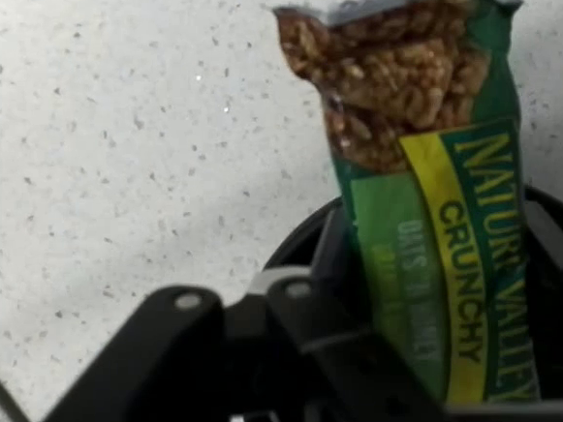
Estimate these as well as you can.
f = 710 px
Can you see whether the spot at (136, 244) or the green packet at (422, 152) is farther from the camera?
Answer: The spot at (136, 244).
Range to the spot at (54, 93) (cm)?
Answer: Approximately 25.5 cm.
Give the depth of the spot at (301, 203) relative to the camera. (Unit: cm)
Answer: Approximately 26.2 cm.
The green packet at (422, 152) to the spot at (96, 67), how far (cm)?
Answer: Approximately 15.1 cm.
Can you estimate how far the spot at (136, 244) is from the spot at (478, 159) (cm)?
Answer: Approximately 16.2 cm.
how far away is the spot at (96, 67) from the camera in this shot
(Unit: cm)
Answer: Approximately 25.1 cm.
